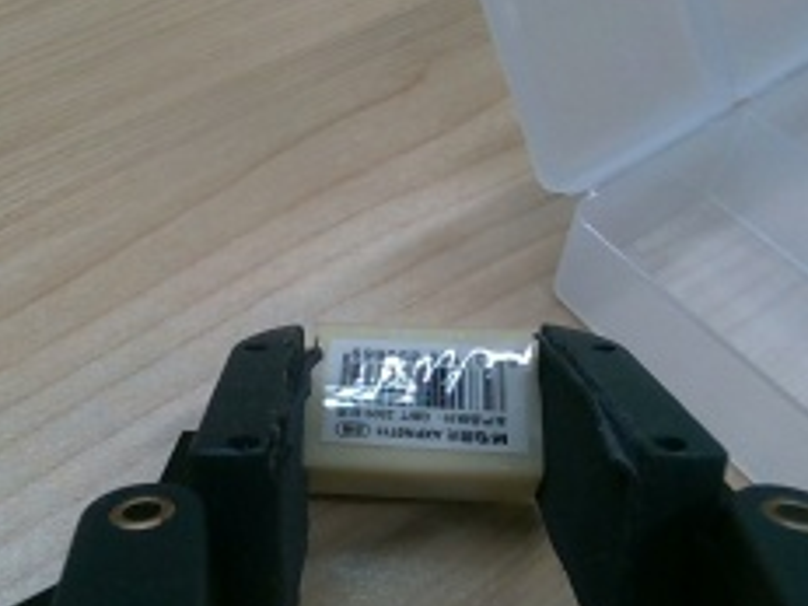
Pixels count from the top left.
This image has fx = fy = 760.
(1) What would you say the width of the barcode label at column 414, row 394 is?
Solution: 1.3 centimetres
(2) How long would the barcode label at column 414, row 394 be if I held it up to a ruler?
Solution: 2.5 centimetres
